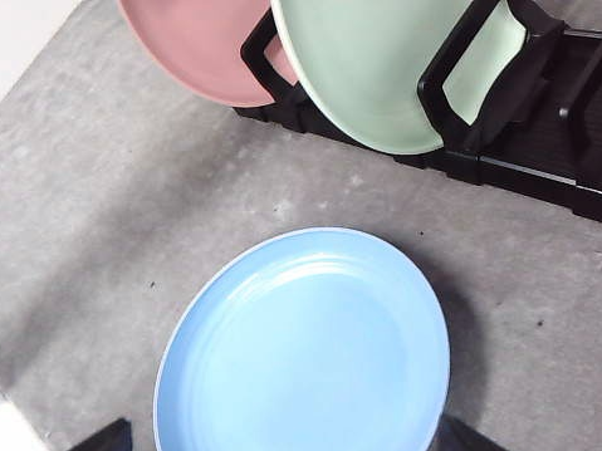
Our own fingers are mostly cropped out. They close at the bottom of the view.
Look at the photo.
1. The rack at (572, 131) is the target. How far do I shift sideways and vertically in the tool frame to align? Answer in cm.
14.2 right / 4.8 up
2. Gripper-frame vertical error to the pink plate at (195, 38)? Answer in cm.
10.2 up
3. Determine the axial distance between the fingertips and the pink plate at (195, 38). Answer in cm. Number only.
38.3
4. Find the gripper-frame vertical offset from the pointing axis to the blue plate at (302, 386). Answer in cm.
10.8 down
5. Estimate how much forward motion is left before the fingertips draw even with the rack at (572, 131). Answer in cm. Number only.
18.7
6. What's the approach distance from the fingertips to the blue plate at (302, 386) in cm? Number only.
20.8
